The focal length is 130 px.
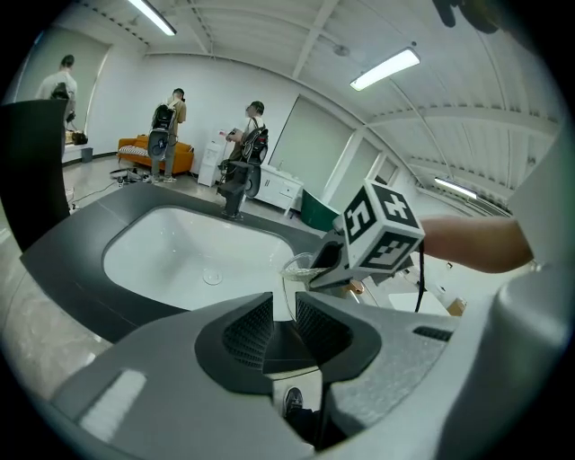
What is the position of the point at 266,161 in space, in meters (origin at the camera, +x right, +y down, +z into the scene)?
(-0.424, -1.486, 2.897)

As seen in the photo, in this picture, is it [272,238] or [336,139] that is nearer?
[272,238]

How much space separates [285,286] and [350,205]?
213 millimetres

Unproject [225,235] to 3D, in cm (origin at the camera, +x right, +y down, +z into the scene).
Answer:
(-19.7, 3.1, 42.4)

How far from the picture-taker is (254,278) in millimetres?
437

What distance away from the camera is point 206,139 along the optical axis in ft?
7.80

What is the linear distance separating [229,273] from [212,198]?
87.68 inches

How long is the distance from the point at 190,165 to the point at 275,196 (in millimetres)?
2064

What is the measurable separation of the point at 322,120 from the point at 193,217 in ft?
11.47

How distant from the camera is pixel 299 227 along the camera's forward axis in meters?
2.75

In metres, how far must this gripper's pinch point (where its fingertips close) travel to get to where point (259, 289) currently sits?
0.35

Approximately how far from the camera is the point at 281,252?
44.7cm

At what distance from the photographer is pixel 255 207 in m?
2.65

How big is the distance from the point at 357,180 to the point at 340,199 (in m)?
0.69

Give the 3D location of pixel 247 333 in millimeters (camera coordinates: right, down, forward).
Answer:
(-25, 72, 74)

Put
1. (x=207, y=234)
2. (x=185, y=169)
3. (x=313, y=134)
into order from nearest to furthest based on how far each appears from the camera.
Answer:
(x=207, y=234)
(x=185, y=169)
(x=313, y=134)

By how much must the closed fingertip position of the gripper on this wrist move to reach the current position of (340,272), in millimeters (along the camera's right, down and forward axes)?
(75, 17, 80)

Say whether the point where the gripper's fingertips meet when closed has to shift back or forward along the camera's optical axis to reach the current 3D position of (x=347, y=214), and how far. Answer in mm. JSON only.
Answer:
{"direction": "forward", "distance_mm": 52}

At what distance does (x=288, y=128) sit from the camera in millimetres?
2645

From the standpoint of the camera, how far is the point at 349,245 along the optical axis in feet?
0.48

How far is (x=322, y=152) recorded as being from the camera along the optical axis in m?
2.97

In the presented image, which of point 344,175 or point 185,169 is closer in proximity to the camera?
point 185,169

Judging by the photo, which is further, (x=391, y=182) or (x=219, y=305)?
(x=391, y=182)

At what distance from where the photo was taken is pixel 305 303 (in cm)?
8.6

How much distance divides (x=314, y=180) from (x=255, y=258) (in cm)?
320.9

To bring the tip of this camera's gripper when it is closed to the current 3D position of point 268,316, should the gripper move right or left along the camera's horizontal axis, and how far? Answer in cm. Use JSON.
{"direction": "left", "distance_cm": 2.2}

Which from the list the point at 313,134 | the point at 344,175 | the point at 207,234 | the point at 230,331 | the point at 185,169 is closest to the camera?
the point at 230,331
